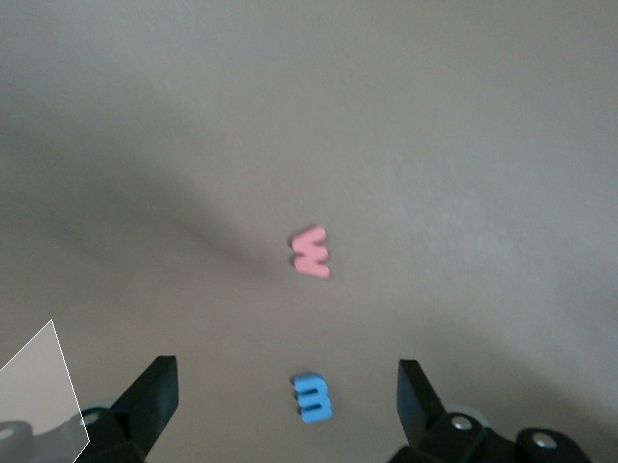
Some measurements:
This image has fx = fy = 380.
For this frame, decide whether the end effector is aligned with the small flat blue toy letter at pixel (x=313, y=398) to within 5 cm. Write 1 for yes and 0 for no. 0
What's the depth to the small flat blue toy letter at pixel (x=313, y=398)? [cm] 28.5
